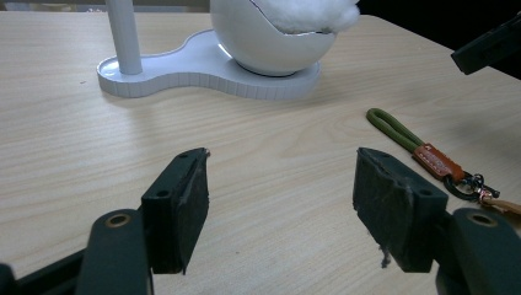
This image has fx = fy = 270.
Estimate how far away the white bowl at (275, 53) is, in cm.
26.5
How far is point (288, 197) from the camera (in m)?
0.185
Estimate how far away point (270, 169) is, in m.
0.203
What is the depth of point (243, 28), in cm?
23.5
